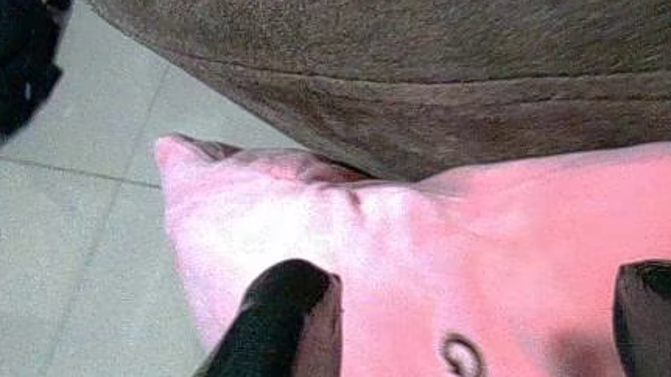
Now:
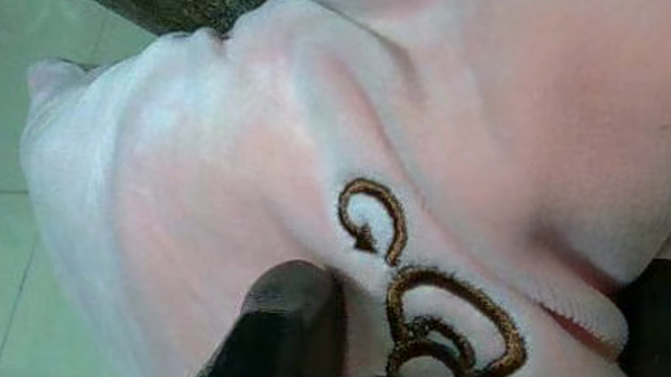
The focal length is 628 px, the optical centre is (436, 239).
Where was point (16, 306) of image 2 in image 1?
[83, 272]
